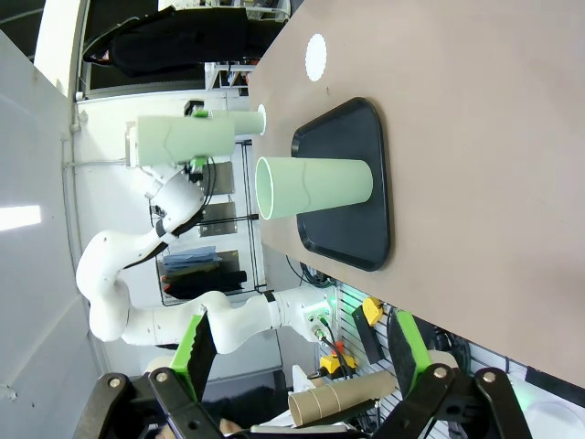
[request] quick q: the spot at (62,139) under 7 meters from the cam?
A: Yes
B: No
[reply] A
[request] Along the optical axis, what's the offset from the spot at (335,358) to the spot at (70,49)?
A: 7.0 meters
B: 3.7 meters
C: 2.0 meters
[reply] C
[request] Give the 3D distance separating the spot at (286,284) and the spot at (382,41).
A: 3.4 meters
B: 11.0 meters
C: 1.9 meters
D: 6.1 meters
[reply] A
[request] What's the range from the camera to the spot at (132,111)?
A: 24.6 meters
B: 13.1 meters
C: 7.0 meters
D: 3.7 meters
[reply] D
